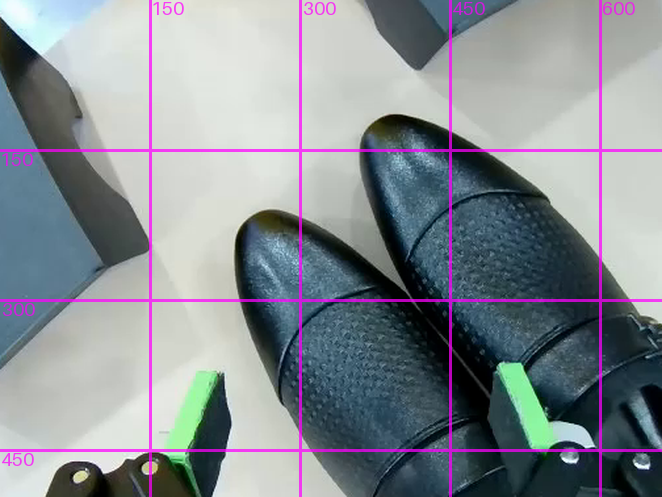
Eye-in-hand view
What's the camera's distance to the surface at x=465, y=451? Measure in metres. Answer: 0.153
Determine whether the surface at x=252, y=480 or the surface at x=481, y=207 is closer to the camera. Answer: surface at x=481, y=207
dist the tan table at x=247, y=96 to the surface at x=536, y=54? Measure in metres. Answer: 0.178
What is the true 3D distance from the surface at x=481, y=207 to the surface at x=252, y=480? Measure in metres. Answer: 0.194
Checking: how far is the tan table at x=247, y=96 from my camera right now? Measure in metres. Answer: 0.278
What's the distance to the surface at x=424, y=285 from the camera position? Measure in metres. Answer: 0.205
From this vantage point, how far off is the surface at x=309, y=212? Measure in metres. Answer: 0.263
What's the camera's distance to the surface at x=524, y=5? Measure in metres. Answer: 0.258
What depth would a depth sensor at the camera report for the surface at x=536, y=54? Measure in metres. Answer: 0.253
